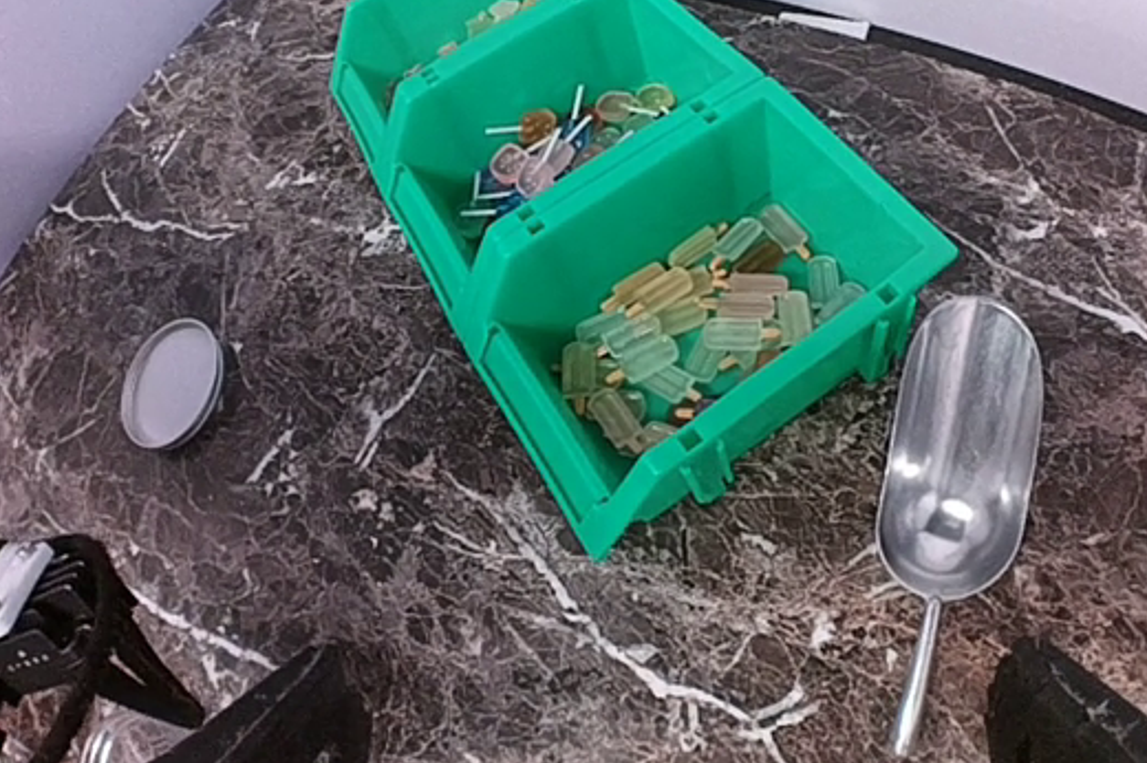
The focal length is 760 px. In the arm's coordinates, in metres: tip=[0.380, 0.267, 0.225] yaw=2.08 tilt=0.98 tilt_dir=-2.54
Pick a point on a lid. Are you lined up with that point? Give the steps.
Lid: at (177, 371)
Spot straight below the gripper: (752, 699)
Gap right in the picture: about -0.342 m
Gap up in the picture: about 0.162 m
Picture right, in the arm's axes = (cos(yaw), sin(yaw)) = (cos(2.08), sin(2.08)) = (-0.487, 0.873)
Picture up, in the arm's axes = (-sin(yaw), cos(yaw)) = (-0.873, -0.487)
Move = gap right * picture right + gap up * picture up = -0.342 * (-0.487, 0.873) + 0.162 * (-0.873, -0.487) = (0.025, -0.377) m
Target = tip + move = (0.380, 0.267) + (0.025, -0.377) = (0.405, -0.110) m
Distance to move = sqrt(0.025^2 + (-0.377)^2) = 0.378 m
Lined up (within 0.02 m)? 0.378 >= 0.02, so no
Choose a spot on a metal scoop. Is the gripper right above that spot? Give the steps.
Metal scoop: at (951, 517)
Spot straight below the gripper: (752, 699)
Gap right in the picture: about 0.083 m
Gap up in the picture: about 0.066 m
Picture right, in the arm's axes = (cos(yaw), sin(yaw)) = (cos(2.08), sin(2.08)) = (-0.487, 0.873)
Picture up, in the arm's axes = (-sin(yaw), cos(yaw)) = (-0.873, -0.487)
Move = gap right * picture right + gap up * picture up = 0.083 * (-0.487, 0.873) + 0.066 * (-0.873, -0.487) = (-0.098, 0.040) m
Target = tip + move = (0.380, 0.267) + (-0.098, 0.040) = (0.282, 0.307) m
Distance to move = sqrt((-0.098)^2 + 0.040^2) = 0.106 m
Lined up (within 0.02 m)? 0.106 >= 0.02, so no
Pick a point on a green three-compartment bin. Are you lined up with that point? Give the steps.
Green three-compartment bin: at (735, 151)
Spot straight below the gripper: (752, 699)
Gap right in the picture: about 0.005 m (measured parallel to the ground, though from here the point appears left of the landing spot)
Gap up in the picture: about 0.229 m
Picture right, in the arm's axes = (cos(yaw), sin(yaw)) = (cos(2.08), sin(2.08)) = (-0.487, 0.873)
Picture up, in the arm's axes = (-sin(yaw), cos(yaw)) = (-0.873, -0.487)
Move = gap right * picture right + gap up * picture up = 0.005 * (-0.487, 0.873) + 0.229 * (-0.873, -0.487) = (-0.202, -0.107) m
Target = tip + move = (0.380, 0.267) + (-0.202, -0.107) = (0.178, 0.160) m
Distance to move = sqrt((-0.202)^2 + (-0.107)^2) = 0.229 m
Lined up (within 0.02 m)? 0.229 >= 0.02, so no
